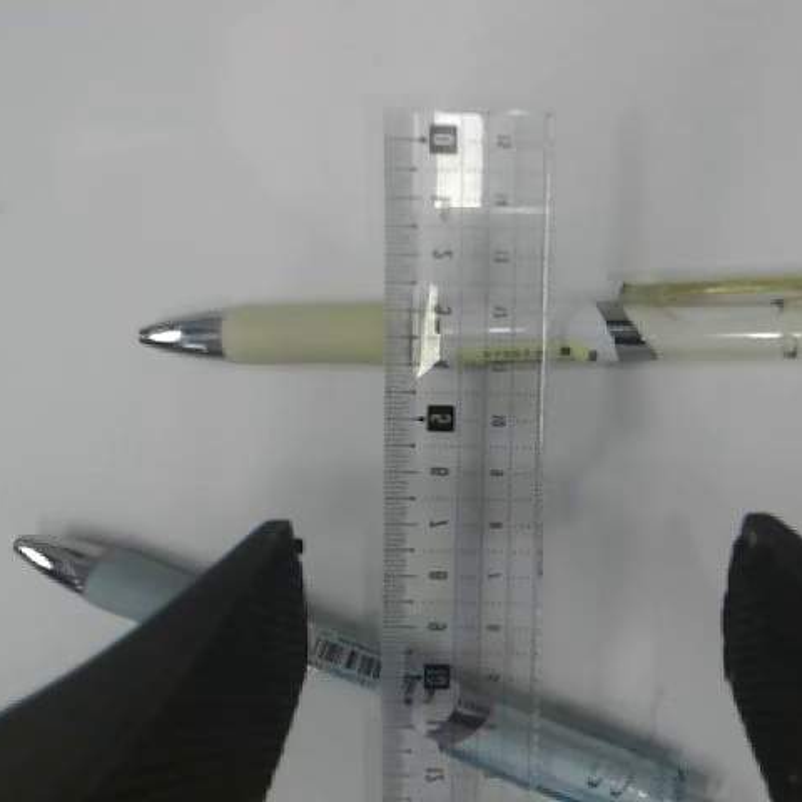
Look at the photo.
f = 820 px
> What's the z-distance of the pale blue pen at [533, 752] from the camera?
about 6.4 in
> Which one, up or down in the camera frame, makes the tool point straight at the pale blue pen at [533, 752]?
down
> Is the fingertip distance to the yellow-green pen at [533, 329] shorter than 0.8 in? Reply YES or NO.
NO
